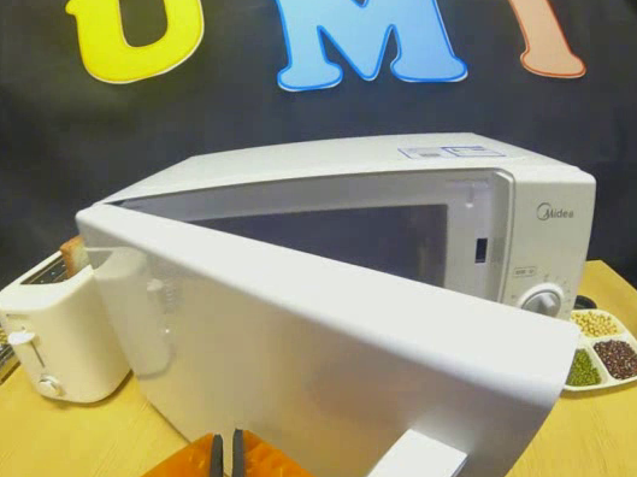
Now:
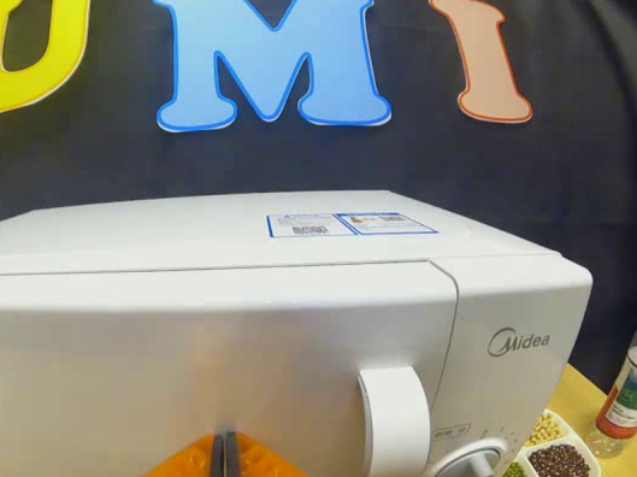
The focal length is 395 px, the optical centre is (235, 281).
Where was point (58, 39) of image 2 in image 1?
[176, 18]
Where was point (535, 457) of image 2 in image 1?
[597, 346]
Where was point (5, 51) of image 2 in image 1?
[125, 29]
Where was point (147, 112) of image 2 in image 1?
[268, 76]
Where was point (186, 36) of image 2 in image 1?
[290, 13]
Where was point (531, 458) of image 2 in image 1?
[595, 347]
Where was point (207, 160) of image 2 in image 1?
[323, 114]
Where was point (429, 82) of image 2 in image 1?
[495, 45]
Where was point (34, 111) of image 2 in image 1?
[165, 79]
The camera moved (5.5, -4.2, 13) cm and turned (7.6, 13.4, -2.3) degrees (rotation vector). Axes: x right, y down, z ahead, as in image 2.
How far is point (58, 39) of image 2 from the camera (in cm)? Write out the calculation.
In image 1: (176, 18)
Lens distortion: too large to triangulate
Depth by eye ~ 47.8 cm
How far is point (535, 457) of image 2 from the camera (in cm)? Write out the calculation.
In image 1: (597, 346)
Lens distortion: too large to triangulate
Depth by eye ~ 24.1 cm
